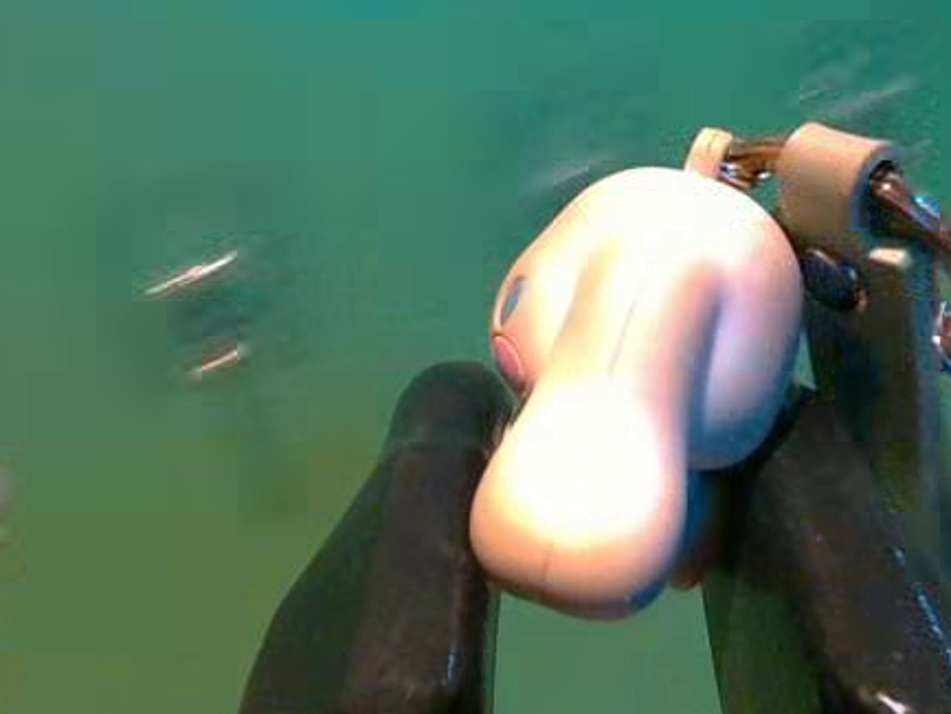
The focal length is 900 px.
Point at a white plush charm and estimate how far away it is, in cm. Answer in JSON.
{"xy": [646, 315], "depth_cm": 7.3}
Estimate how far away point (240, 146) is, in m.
0.251
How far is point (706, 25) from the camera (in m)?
0.273
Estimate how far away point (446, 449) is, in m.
0.077
